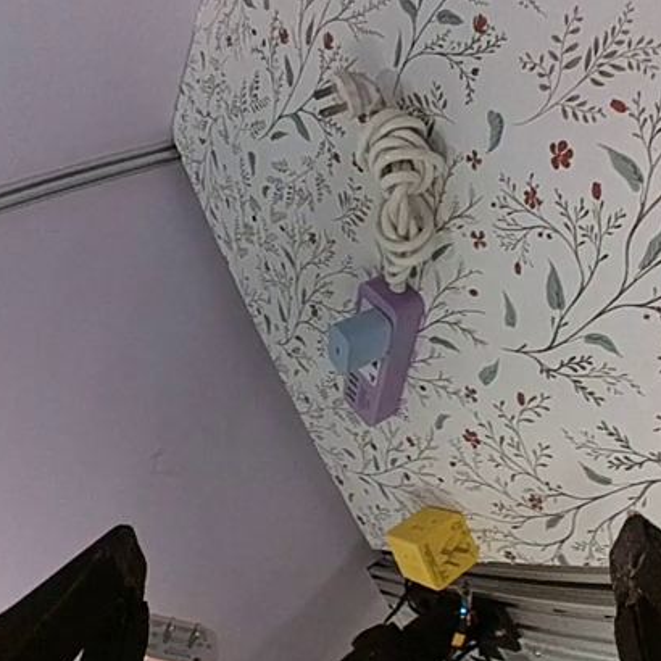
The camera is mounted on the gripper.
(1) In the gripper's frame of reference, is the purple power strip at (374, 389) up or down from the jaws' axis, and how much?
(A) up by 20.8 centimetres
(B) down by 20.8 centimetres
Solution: B
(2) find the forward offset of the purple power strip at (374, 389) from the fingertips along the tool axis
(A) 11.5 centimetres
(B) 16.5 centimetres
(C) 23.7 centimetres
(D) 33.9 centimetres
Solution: D
